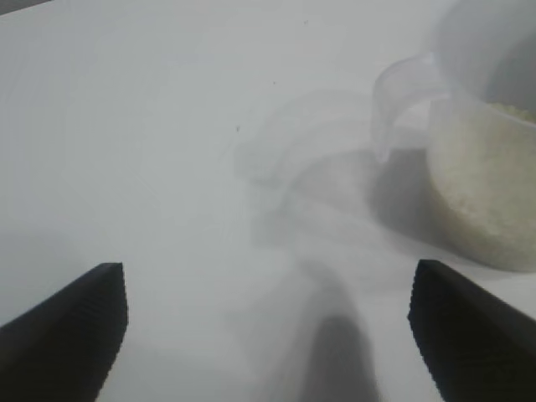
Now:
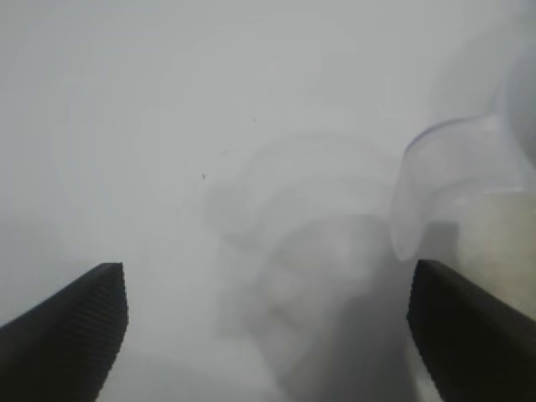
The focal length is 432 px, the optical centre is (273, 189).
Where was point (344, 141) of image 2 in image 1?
[350, 87]
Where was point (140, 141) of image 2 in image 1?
[181, 105]
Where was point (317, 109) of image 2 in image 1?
[326, 64]
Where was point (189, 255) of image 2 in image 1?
[232, 184]
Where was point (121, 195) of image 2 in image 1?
[172, 147]
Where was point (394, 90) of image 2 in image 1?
[391, 43]
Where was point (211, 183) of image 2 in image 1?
[243, 131]
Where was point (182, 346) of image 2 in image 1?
[235, 246]
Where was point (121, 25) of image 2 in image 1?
[150, 11]
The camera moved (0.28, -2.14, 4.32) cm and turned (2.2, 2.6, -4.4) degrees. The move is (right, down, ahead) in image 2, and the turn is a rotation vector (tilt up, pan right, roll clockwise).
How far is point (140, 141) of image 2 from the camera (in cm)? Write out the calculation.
Same point in image 1: (181, 105)
Lens distortion: small
Without the rotation = (181, 105) rotated by (-2.2, -2.6, 4.4) degrees = (167, 114)
Disparity in x = 167 - 140 = 27 px
Pixels from centre = 167 - 273 = -106 px
Depth = (focal length · move right - pixels from centre · move ahead) / disparity = (432 · 0.28 - (-106) · 4.32) / 27 = (120.96 - (-457.92)) / 27 = 578.88 / 27 = 21.4 cm
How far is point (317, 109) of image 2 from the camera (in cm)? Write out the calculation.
Same point in image 1: (326, 64)
Lens distortion: small
Without the rotation = (326, 64) rotated by (-2.2, -2.6, 4.4) degrees = (314, 86)
Disparity in y = 86 - 109 = -23 px
Pixels from centre = 86 - 189 = -103 px
Depth = (focal length · move down - pixels from centre · move ahead) / disparity = (432 · (-2.14) - (-103) · 4.32) / (-23) = (-924.48 - (-444.96)) / (-23) = -479.52 / (-23) = 20.8 cm
